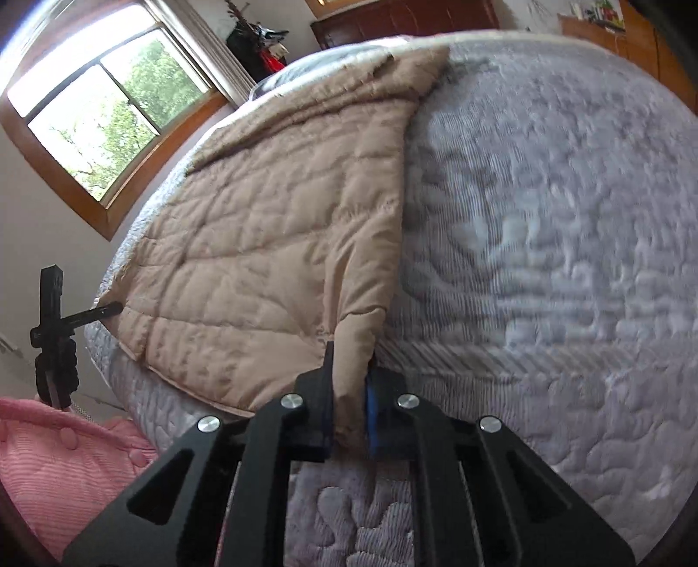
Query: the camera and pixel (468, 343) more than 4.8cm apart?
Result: yes
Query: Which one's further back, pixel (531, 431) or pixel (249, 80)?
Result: pixel (249, 80)
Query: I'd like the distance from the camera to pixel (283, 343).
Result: 15.1cm
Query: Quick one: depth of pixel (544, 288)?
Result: 10.9cm
